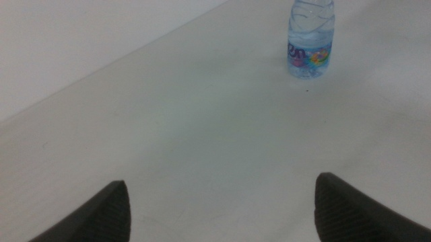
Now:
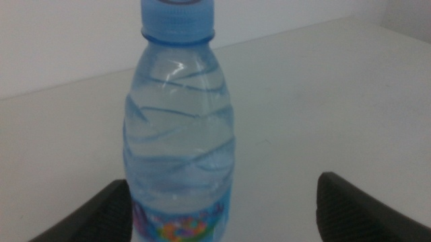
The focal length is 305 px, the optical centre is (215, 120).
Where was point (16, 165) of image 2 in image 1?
[76, 127]
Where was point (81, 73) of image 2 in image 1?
[95, 66]
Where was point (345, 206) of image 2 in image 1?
on the gripper
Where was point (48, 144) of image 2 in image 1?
[89, 113]
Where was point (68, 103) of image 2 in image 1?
[93, 86]
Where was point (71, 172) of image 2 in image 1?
[106, 124]
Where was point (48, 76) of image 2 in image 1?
[76, 72]
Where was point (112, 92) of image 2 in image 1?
[117, 73]
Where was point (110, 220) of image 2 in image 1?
on the gripper
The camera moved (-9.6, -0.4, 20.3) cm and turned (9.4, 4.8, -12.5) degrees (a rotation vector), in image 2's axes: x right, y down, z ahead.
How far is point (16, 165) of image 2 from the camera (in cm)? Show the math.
Match in image 1: (76, 127)
Lens distortion: small
Corrected for the turn = (76, 127) rotated by (-9.4, -4.8, 12.5) degrees = (39, 144)
Disparity in x = 39 - 16 = 23 px
Pixels from centre = 39 - 215 = -176 px
Depth = (focal length * move right - pixels from centre * move ahead) / disparity = (305 * (-9.6) - (-176) * 20.3) / 23 = (-2928 - (-3572.8)) / 23 = 644.8 / 23 = 28.0 cm
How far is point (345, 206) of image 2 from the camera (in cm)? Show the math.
Match in image 1: it moves with the camera, so can't triangulate
Estimated depth: about 9.6 cm
